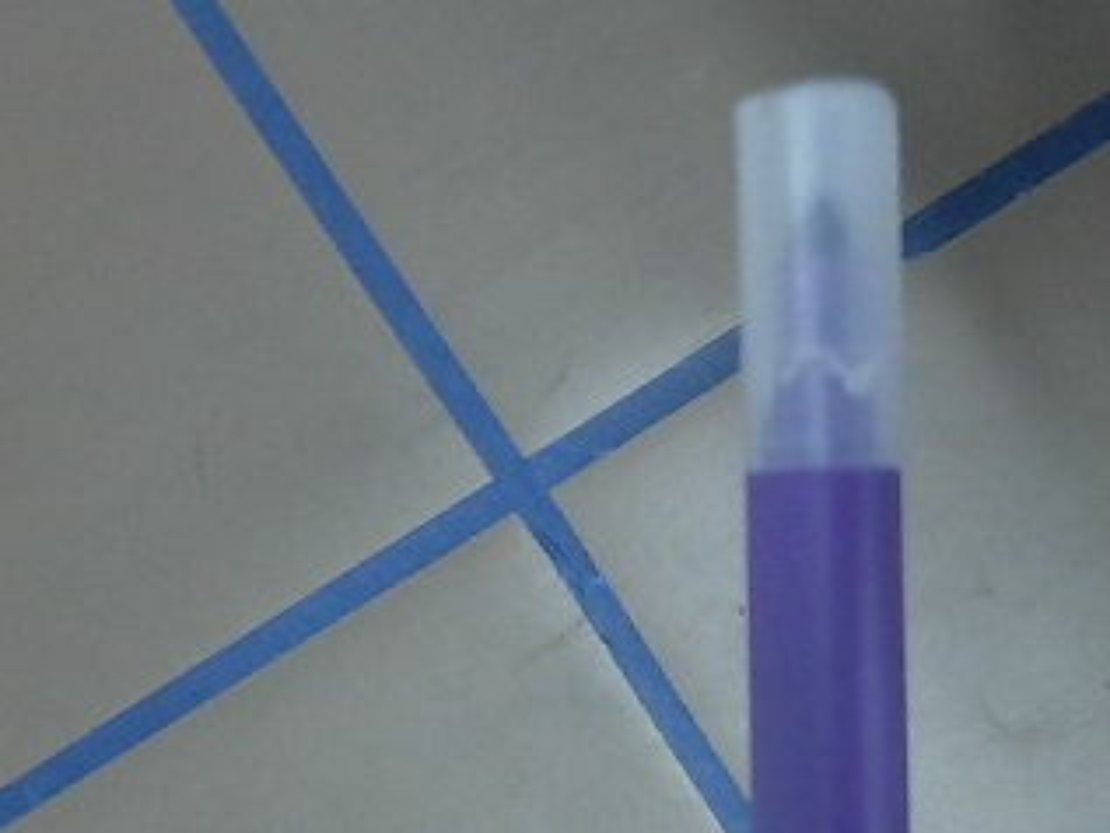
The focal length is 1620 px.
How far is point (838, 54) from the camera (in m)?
0.392
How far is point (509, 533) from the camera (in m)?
0.428
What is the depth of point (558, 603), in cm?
43.1
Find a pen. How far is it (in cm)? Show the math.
Location: (821, 201)
Endpoints: (753, 728), (900, 725)
Apparent size = sqrt((900 - 753)**2 + (728 - 725)**2) = 147 px
Real size ~ 1.4 cm
Distance from the camera = focal length * real size / apparent size = 1620 * 1.4 / 147 = 15.4 cm
